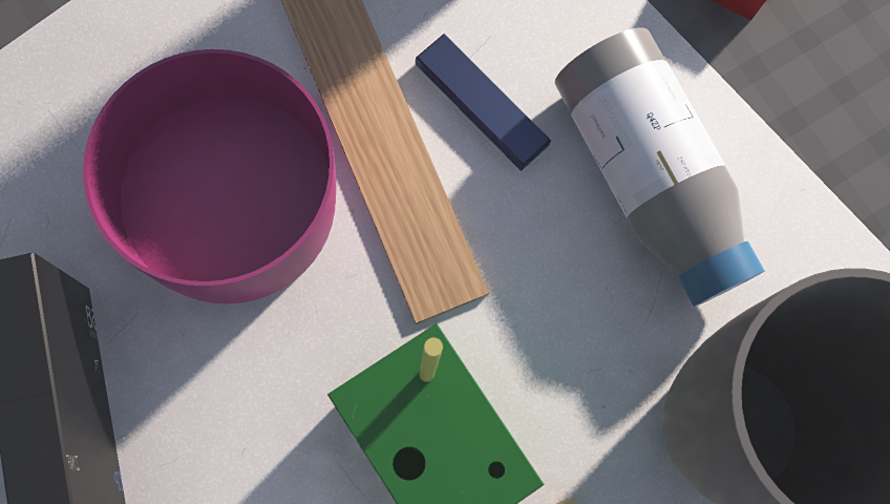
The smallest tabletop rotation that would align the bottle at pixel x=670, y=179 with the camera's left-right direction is 64 deg.
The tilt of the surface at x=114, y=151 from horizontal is 87 deg.
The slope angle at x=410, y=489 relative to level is 0 deg.
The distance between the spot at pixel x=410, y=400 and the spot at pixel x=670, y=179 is 13 cm.
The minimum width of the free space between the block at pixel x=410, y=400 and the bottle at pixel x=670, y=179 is 9 cm.
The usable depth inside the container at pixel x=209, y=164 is 4 cm.
